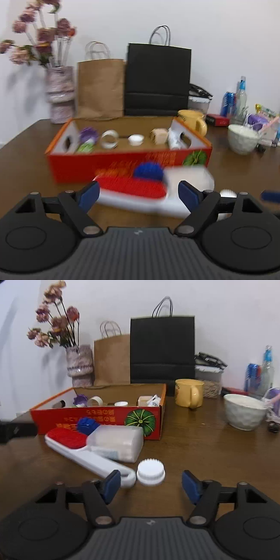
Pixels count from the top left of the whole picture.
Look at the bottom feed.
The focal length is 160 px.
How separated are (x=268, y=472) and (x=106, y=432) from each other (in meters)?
0.292

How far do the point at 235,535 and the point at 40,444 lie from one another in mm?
389

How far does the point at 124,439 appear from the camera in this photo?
25.3cm

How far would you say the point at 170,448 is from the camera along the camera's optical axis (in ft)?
0.940

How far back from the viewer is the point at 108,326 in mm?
683

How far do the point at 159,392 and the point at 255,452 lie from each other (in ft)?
1.090

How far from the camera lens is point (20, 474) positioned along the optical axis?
0.227m

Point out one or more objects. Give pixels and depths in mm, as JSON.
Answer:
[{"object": "translucent plastic case", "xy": [116, 443], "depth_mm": 249}, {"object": "black bag", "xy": [162, 349], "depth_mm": 564}, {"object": "yellow mug", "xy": [188, 393], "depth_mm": 467}, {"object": "white ribbed cap", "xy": [151, 472], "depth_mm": 210}, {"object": "blue spiky ball", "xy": [87, 425], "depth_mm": 294}, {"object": "brown paper bag", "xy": [112, 359], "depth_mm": 680}]

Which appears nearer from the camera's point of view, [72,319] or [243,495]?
[243,495]

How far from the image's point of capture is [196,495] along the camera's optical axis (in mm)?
86

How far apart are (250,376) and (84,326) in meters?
0.834

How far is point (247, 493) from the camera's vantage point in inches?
2.69

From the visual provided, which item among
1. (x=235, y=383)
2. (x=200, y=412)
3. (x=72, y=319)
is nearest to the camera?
(x=200, y=412)

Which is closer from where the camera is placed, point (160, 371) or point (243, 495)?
point (243, 495)

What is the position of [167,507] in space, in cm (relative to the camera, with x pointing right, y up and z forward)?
(3.2, -10.4, 17.0)

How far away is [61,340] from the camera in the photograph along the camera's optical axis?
2.113 ft

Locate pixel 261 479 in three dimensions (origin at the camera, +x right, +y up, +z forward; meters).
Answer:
(0.190, -0.089, 0.185)

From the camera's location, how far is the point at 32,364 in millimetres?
907
